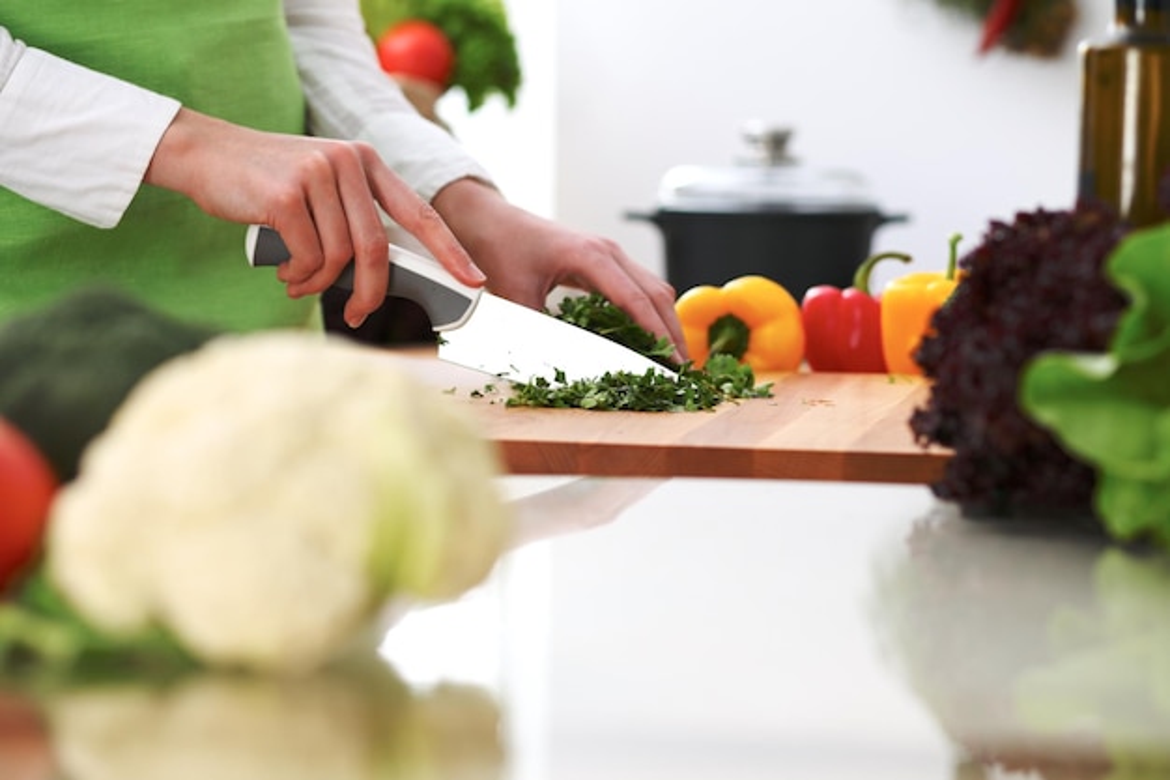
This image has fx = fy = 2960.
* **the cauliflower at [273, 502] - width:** 0.18m
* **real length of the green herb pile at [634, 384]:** 0.16m
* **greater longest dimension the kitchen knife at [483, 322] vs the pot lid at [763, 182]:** The kitchen knife
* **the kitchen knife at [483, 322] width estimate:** 0.05m
